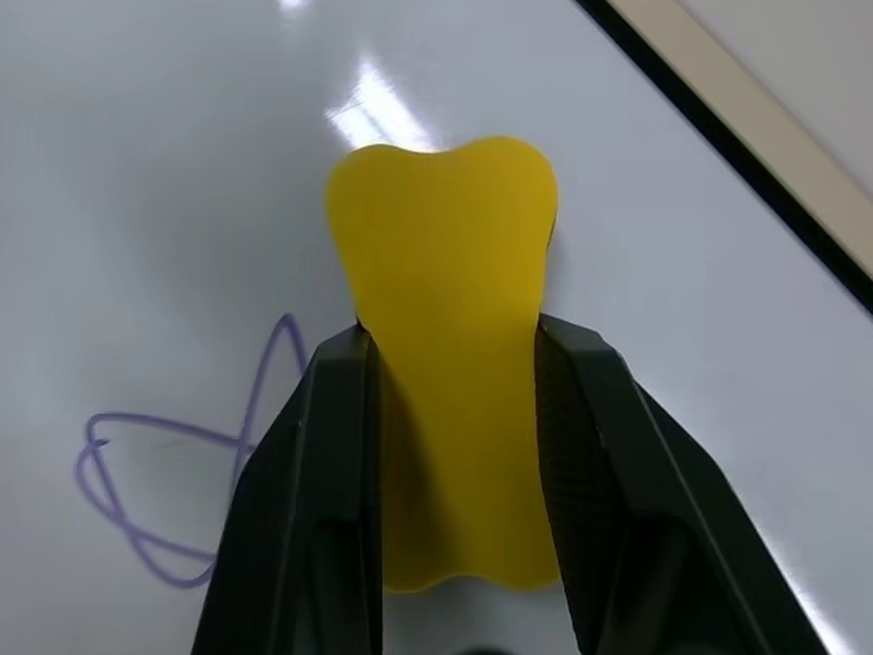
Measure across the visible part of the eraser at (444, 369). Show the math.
True size ~ 6.3 cm
Endpoints: (439, 152), (450, 577)
Apparent size = sqrt((450 - 439)**2 + (577 - 152)**2) = 425 px
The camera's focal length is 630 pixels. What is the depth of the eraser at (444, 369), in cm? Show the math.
Depth = focal length * true size / apparent size = 630 * 6.3 / 425 = 9.3 cm
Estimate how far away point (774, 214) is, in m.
0.111
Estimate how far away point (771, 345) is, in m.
0.109
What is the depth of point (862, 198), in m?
0.116
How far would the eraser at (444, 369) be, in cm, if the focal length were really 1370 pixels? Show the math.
Depth = focal length * true size / apparent size = 1370 * 6.3 / 425 = 20.3 cm
